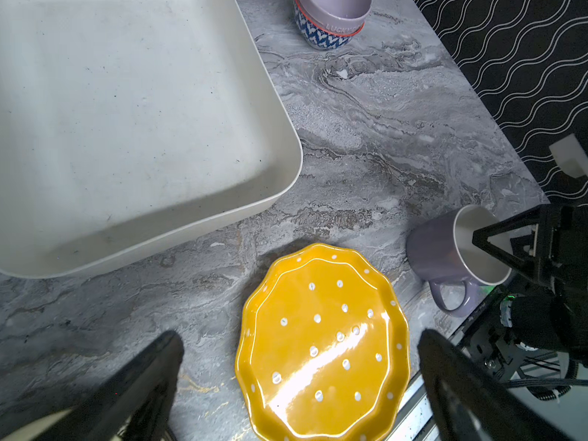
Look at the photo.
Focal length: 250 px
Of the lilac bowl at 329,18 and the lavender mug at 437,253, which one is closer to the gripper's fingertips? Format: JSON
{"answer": "lavender mug"}
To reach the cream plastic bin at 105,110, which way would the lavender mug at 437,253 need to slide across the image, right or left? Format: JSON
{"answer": "left"}
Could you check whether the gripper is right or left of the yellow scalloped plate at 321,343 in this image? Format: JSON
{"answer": "left"}
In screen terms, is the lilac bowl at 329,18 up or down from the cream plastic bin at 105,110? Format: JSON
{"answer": "up"}
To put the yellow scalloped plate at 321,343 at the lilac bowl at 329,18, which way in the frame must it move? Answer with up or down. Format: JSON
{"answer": "up"}
